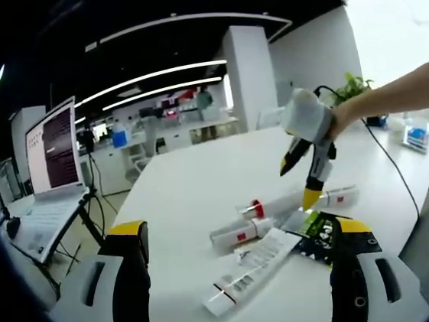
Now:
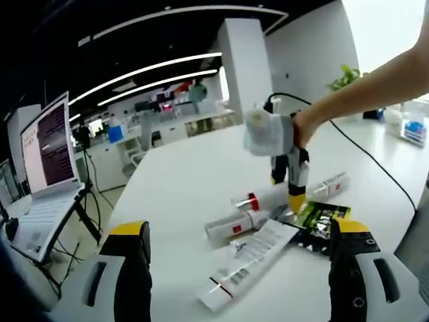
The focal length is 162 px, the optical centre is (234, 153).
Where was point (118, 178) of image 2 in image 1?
[122, 183]
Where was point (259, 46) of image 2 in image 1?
[263, 53]
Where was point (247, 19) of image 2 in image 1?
[251, 27]
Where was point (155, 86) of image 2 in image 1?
[160, 92]
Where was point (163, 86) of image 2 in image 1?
[167, 93]
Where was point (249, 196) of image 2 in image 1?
[254, 203]
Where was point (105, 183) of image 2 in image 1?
[109, 187]
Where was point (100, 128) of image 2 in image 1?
[104, 133]
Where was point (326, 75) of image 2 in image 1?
[330, 83]
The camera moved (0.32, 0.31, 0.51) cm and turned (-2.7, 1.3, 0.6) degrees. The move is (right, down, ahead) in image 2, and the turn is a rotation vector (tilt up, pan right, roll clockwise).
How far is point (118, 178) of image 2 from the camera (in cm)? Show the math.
Same point in image 1: (122, 183)
Lens distortion: too large to triangulate
Depth by eye ≈ 210.9 cm
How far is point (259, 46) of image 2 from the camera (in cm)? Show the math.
Same point in image 1: (263, 53)
Lens distortion: too large to triangulate
Depth by eye ≈ 241.4 cm
